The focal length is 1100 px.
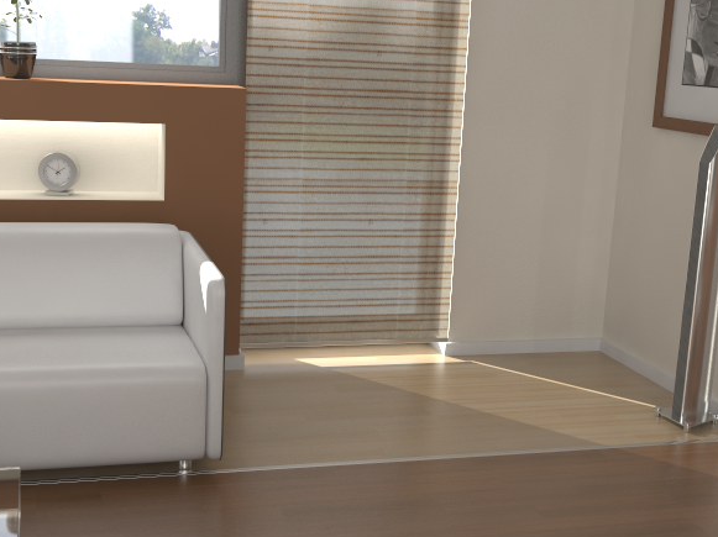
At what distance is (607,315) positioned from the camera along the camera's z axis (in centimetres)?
528

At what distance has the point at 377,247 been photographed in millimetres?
4893

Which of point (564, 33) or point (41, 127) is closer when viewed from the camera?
point (41, 127)

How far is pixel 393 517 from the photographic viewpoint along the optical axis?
332cm

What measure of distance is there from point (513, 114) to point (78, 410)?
2.51m

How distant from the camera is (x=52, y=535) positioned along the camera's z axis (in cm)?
309

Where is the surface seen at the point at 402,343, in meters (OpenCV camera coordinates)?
(0.21, 0.36, 5.26)

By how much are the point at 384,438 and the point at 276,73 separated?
64.2 inches

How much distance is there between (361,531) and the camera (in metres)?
3.22

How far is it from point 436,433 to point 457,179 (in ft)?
4.42

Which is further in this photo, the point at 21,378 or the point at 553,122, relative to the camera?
the point at 553,122

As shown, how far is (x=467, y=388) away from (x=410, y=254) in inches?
27.1

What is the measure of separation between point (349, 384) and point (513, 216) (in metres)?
1.15

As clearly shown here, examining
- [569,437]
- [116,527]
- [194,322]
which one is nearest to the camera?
[116,527]

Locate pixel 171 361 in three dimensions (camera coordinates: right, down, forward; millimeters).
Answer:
(-599, 295, 3492)

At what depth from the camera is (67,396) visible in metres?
3.35

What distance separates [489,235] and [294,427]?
1.51 meters

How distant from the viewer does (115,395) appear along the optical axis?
339 centimetres

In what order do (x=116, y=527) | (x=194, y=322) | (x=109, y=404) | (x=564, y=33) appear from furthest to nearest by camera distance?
(x=564, y=33) → (x=194, y=322) → (x=109, y=404) → (x=116, y=527)

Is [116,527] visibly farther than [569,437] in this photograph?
No

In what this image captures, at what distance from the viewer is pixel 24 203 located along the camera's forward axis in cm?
435

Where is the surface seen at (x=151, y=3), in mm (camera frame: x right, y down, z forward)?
(-884, -1132, 4667)

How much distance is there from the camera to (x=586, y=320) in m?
5.29
